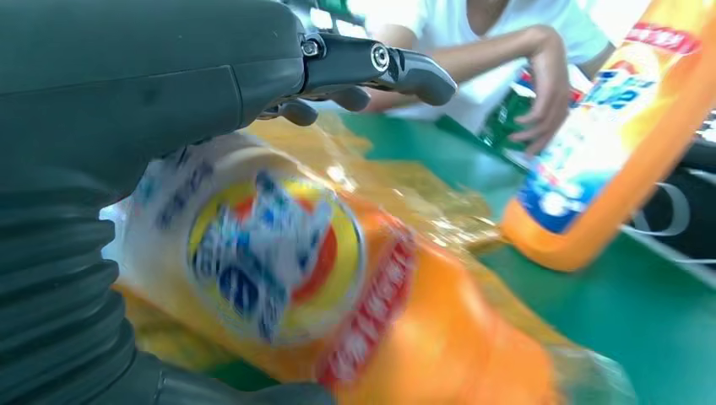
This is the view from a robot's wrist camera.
For this image, determine the depth of point column 711, row 170. A rough figure will do.
Answer:
43 cm
